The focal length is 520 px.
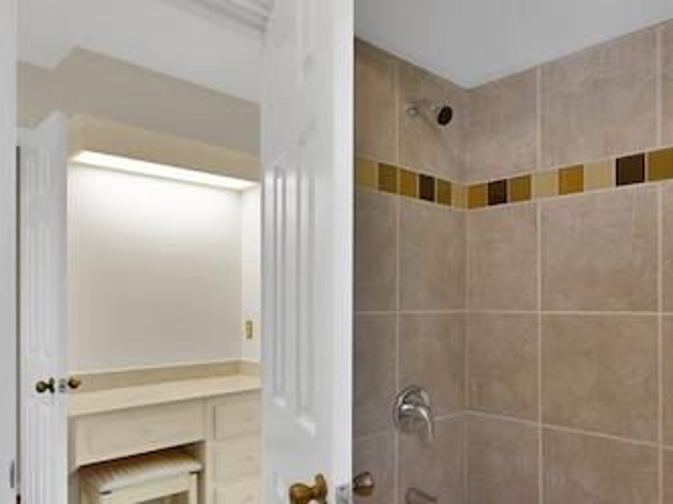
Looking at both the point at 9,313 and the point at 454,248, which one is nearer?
the point at 9,313

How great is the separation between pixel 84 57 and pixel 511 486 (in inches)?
112

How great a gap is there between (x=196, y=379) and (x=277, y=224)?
7.47ft

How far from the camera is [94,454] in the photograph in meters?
2.48

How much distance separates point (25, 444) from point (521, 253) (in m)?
2.39

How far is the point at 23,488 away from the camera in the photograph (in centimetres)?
252

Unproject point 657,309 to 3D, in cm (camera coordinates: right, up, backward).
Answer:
(98, -18, -146)

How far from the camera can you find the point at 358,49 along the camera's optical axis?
5.77 feet

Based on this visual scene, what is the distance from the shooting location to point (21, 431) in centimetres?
262

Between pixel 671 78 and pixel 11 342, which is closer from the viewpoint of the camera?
pixel 11 342

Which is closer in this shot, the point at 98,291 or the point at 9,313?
the point at 9,313

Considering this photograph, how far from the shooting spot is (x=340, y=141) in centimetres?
91

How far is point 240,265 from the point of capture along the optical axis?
11.8ft

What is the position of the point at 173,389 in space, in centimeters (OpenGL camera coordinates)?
(-88, -78, -301)

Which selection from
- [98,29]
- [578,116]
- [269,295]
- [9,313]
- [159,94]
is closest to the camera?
[9,313]

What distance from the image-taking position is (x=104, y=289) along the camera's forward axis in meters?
3.07

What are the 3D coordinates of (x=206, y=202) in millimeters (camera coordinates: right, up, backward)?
(-784, 291, -3484)

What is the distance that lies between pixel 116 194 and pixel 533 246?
2364 mm

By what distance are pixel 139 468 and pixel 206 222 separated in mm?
1523

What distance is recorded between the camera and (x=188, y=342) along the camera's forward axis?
3344 millimetres

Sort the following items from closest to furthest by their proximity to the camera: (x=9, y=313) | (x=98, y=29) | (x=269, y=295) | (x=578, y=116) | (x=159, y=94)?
(x=9, y=313) < (x=269, y=295) < (x=578, y=116) < (x=98, y=29) < (x=159, y=94)

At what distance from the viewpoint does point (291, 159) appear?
49.3 inches

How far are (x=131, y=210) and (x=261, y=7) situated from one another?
201 cm
